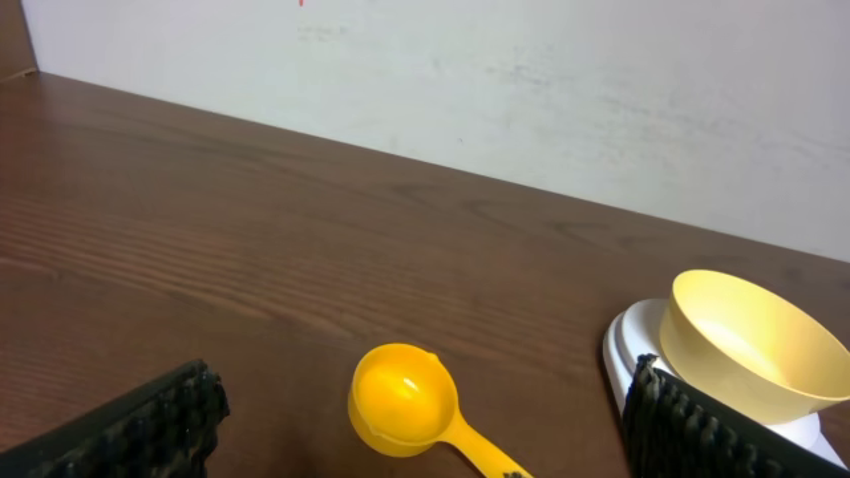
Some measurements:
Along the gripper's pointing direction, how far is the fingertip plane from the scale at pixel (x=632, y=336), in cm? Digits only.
19.6
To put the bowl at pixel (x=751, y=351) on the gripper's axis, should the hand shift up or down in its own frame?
down
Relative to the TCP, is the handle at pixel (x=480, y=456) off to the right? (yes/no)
Yes.
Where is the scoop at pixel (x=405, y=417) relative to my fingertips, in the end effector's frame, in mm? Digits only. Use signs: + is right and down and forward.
-14, 145, 121
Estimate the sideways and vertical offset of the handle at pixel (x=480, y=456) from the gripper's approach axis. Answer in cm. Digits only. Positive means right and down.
2.9, 14.3
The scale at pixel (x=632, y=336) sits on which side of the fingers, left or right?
right
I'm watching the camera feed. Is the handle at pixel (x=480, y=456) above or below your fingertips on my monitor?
Below.
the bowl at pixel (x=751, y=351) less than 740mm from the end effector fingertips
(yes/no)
Yes.
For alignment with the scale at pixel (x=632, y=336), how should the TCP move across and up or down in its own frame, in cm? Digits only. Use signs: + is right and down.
15.9, 14.2
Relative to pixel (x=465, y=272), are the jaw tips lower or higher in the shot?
Lower.
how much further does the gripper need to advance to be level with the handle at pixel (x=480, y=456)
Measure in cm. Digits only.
9.2
